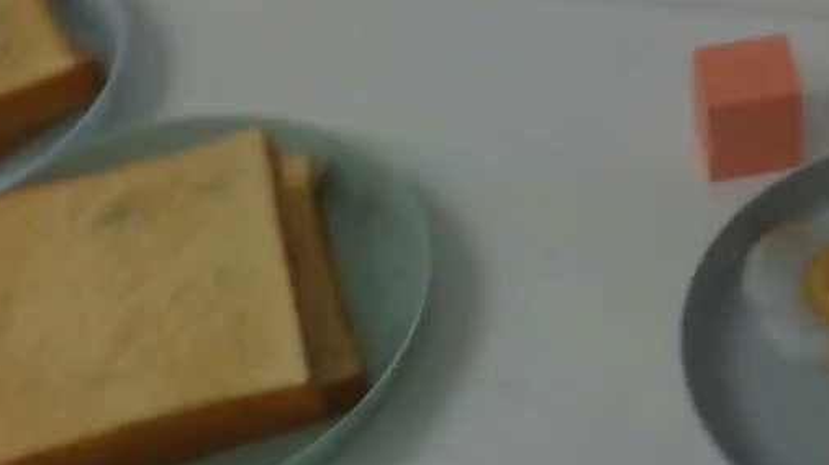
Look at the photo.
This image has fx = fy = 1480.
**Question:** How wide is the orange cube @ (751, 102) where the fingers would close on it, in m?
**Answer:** 0.038

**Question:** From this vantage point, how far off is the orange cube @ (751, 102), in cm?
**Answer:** 52.7

